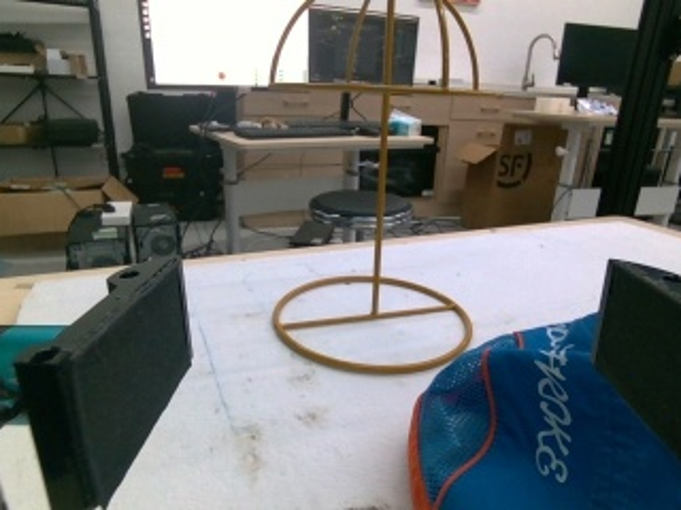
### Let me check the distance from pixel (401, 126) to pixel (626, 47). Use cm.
196.0 cm

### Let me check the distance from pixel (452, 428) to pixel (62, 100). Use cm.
321.8 cm

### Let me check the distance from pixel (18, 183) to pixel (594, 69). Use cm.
337.3 cm

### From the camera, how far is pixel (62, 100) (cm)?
273.7 cm

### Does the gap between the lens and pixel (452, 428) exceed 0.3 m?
Nope

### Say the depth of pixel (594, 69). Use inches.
110.2 in

